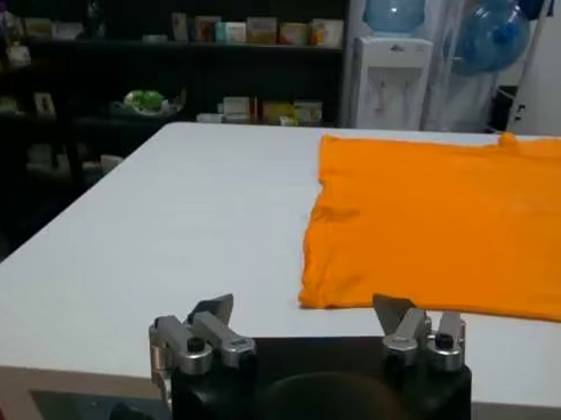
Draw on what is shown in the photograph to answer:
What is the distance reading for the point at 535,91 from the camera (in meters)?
1.958

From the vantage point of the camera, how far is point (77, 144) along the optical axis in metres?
2.172

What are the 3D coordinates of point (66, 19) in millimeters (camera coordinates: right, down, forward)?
(-1083, -963, 1921)

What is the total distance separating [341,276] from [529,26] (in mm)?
1698

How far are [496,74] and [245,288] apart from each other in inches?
82.31

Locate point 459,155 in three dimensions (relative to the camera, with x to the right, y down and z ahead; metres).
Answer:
(0.305, -0.092, 0.628)

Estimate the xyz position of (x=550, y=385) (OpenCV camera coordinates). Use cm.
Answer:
(19.0, 12.4, 25.6)

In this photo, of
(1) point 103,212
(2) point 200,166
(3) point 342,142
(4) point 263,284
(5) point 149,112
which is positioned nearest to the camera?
(4) point 263,284

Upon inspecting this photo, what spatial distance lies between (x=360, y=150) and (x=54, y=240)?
0.471 meters

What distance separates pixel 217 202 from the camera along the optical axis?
49.6cm

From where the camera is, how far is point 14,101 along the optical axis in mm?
2079

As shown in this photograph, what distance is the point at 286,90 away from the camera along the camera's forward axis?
2.028 m

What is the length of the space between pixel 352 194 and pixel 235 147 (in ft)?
0.850

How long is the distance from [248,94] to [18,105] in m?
1.259

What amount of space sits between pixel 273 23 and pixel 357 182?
1516mm

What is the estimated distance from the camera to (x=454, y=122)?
2.058 metres

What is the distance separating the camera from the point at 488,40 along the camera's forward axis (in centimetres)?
148.4

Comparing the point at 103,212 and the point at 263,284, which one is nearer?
the point at 263,284

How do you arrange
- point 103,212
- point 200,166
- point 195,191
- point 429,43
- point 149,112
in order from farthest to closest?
point 149,112, point 429,43, point 200,166, point 195,191, point 103,212

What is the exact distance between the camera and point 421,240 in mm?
411

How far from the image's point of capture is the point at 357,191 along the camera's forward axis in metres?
0.515

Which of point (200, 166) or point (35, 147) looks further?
point (35, 147)

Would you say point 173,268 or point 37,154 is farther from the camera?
point 37,154
